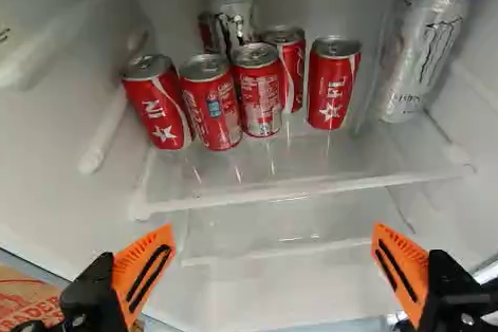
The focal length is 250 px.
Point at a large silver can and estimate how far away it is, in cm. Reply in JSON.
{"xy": [435, 3], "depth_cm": 23.4}
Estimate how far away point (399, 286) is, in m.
0.140
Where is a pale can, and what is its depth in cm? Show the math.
Location: (150, 80)
Endpoints: (142, 55), (173, 149)
Span in the image = √((173 - 142)² + (149 - 55)²) = 99 px
True span ≈ 11.1 cm
Distance from the camera = focal length · true span / span in the image = 250 · 11.1 / 99 = 28.0 cm
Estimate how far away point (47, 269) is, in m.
0.184
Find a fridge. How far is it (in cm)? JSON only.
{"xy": [42, 167], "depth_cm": 17.5}
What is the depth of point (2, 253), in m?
0.162
